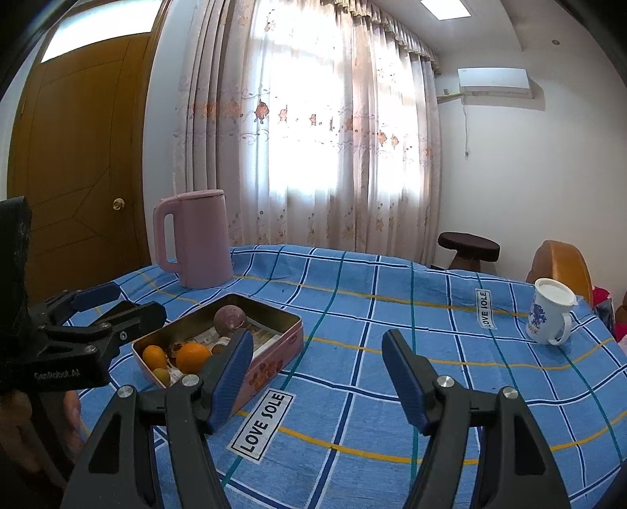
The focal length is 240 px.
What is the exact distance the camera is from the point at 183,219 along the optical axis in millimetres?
455

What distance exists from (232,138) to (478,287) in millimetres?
1150

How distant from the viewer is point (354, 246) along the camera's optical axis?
1622 mm

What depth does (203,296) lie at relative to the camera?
0.46 m

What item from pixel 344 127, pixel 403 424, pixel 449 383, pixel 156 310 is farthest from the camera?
pixel 344 127

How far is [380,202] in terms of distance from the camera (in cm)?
176.2

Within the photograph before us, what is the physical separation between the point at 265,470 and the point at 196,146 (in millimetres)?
1145

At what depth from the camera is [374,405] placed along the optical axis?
23.0cm

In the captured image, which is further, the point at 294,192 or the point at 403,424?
the point at 294,192

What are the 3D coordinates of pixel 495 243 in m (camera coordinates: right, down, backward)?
(1.646, -0.241, -1.753)

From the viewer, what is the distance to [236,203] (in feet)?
3.63

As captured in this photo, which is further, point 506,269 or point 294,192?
point 506,269

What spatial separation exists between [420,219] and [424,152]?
0.66 metres

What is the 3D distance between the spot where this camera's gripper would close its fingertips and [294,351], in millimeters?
196

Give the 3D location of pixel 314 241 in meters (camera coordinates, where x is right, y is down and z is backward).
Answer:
(-0.008, -0.171, -1.479)

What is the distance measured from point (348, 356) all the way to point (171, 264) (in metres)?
0.42

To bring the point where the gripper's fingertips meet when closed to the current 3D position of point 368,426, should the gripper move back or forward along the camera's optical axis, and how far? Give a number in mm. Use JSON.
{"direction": "forward", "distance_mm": 75}

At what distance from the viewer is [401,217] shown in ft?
6.71

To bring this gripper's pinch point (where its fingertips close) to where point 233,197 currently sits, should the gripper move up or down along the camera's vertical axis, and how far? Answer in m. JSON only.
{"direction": "up", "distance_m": 0.387}

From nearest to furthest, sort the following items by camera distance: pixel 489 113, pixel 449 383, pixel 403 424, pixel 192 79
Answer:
pixel 449 383 → pixel 403 424 → pixel 192 79 → pixel 489 113

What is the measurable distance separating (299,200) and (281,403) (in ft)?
4.15

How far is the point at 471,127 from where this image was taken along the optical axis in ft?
5.93

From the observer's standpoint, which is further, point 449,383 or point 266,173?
point 266,173

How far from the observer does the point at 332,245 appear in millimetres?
1598

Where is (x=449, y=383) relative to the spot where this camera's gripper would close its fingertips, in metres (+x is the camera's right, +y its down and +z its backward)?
(0.046, 0.004, 0.060)

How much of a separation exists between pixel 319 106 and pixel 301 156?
1.157ft

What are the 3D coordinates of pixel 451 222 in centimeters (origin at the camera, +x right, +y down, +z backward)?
(146.5, -51.5, -228.5)
